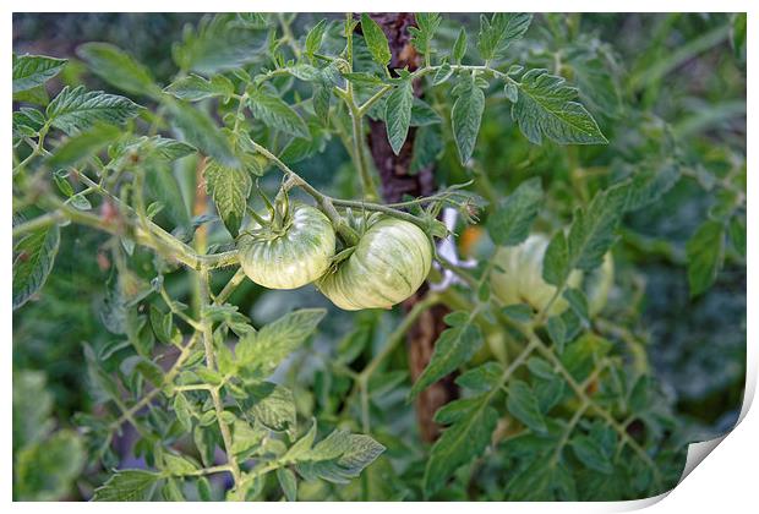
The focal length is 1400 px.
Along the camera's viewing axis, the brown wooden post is 109.5 cm out.
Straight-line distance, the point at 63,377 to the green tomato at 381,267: 62.6 cm.
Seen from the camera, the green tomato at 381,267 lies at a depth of 83.7 cm.
